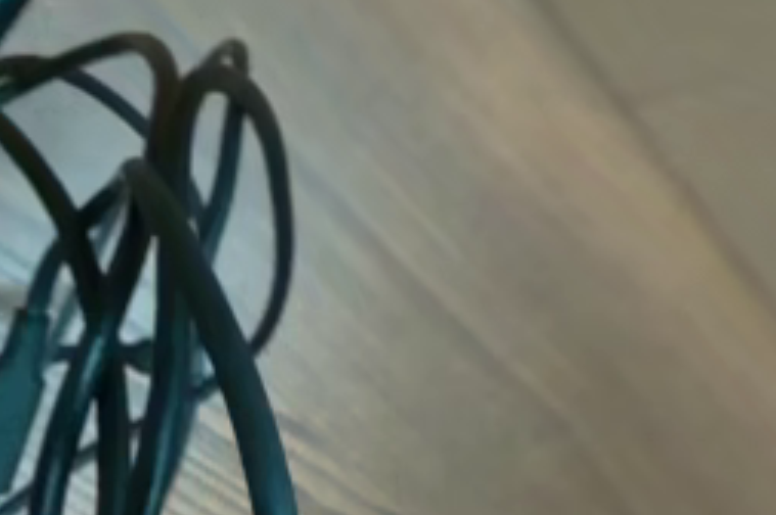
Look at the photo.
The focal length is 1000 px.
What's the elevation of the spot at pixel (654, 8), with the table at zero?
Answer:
approximately 54 mm
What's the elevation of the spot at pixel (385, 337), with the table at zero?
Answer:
approximately 0 mm
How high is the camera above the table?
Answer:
approximately 422 mm
